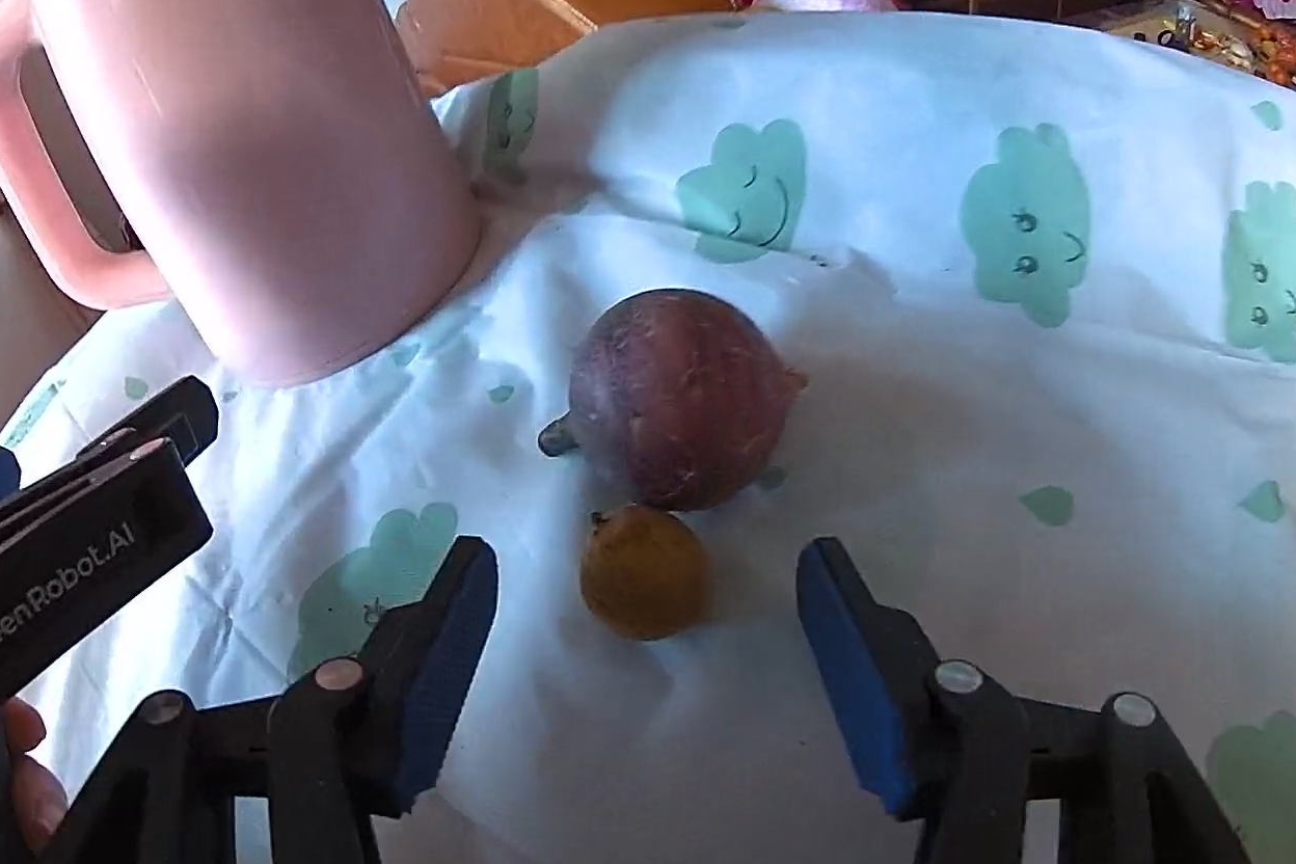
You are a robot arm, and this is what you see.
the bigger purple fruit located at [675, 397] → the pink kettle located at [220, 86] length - 17 centimetres
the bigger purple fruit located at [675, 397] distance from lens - 12 centimetres
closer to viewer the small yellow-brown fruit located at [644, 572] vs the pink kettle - the small yellow-brown fruit
